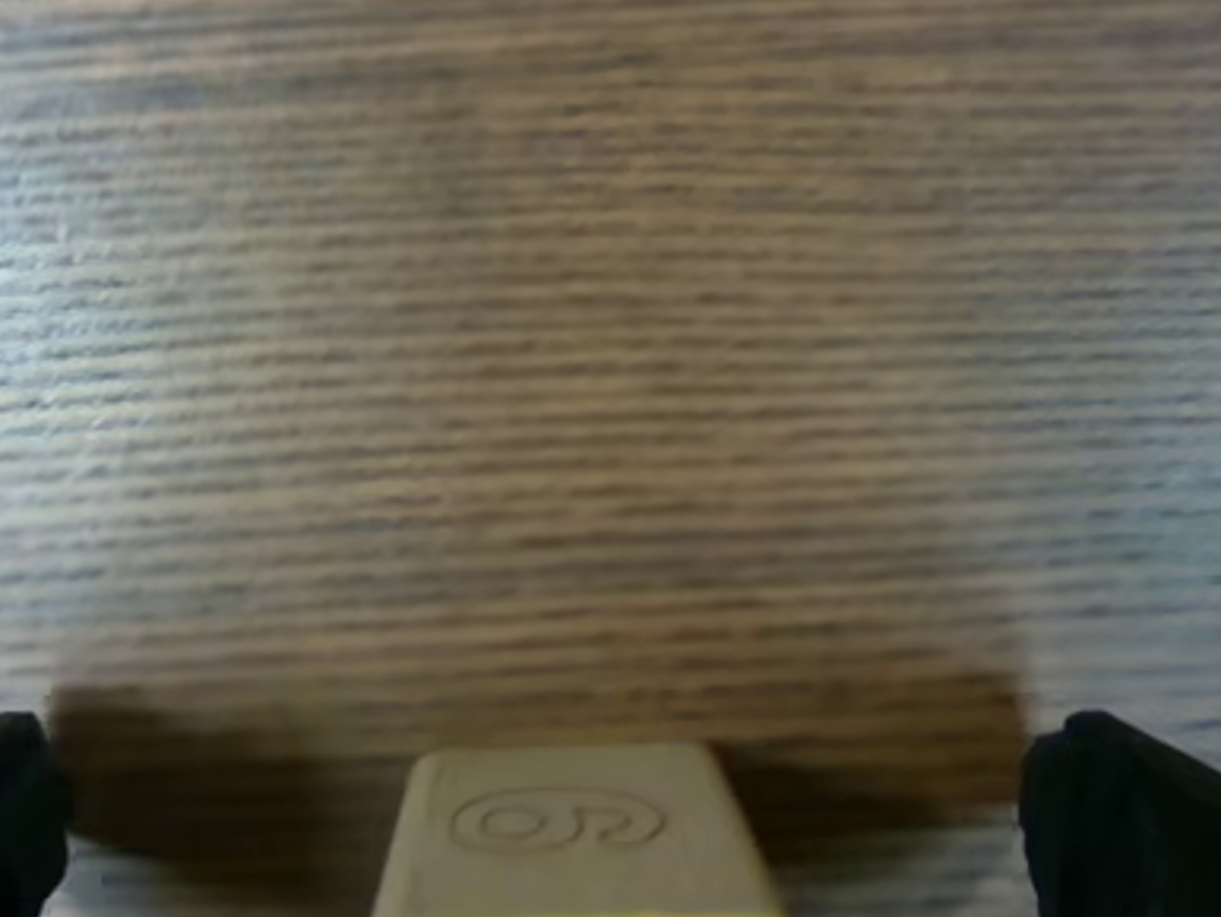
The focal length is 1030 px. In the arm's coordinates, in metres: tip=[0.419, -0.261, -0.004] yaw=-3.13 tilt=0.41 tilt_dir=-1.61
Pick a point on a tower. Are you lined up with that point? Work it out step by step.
Tower: at (574, 855)
Spot straight below the gripper: (549, 770)
Gap right in the image ≈ 0.002 m
Gap up in the image ≈ 0.000 m
Image right, in the arm's axes = (cos(yaw), sin(yaw)) = (cos(-3.13), sin(-3.13)) = (-1.000, -0.012)
Image up, in the arm's axes = (-sin(yaw), cos(yaw)) = (0.012, -1.000)
Move = gap right × image right + gap up × image up = 0.002 × (-1.000, -0.012) + 0.000 × (0.012, -1.000) = (-0.002, 0.000) m
New position = tip + move = (0.419, -0.261) + (-0.002, 0.000) = (0.417, -0.261) m
Length of the move = √((-0.002)² + 0.000²) = 0.002 m
Lined up (within 0.02 m)? 0.002 < 0.02, so yes
